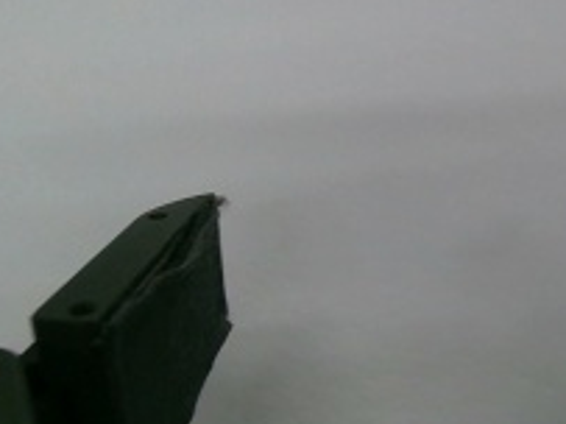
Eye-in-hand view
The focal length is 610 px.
The depth of the spot at pixel 486,355 is 113 millimetres.
The distance between the lens and the spot at pixel 550,51 is 148 millimetres.
The camera is separated from the spot at pixel 439,59 by 150 millimetres.
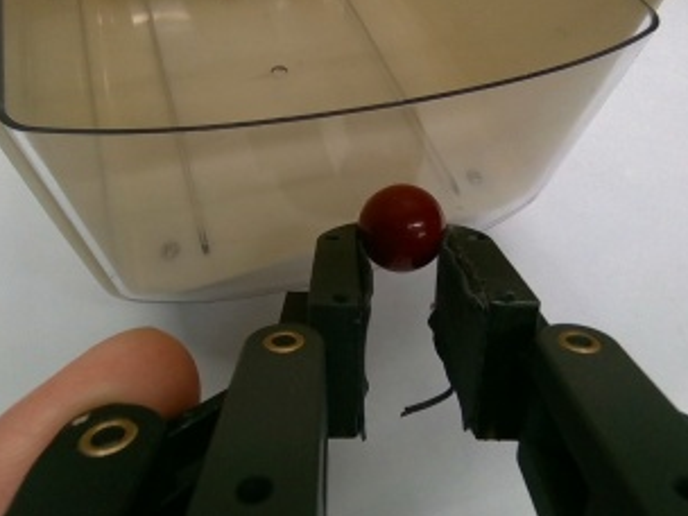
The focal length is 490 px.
The depth of the red knob at 403,227 is 97 millimetres.
The distance between the lens and the spot at pixel 333,279 is 84 millimetres.
The camera is separated from the spot at pixel 609,250 by 171 millimetres.
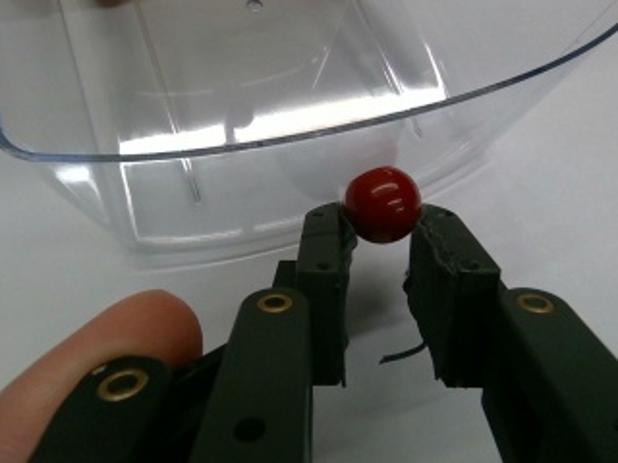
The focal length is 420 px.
The depth of the small glossy red ball at 383,203 is 90 millimetres.
The distance between the lens and the spot at pixel 499,359 is 71 millimetres.
The camera is separated from the spot at pixel 49,369 by 63 millimetres.
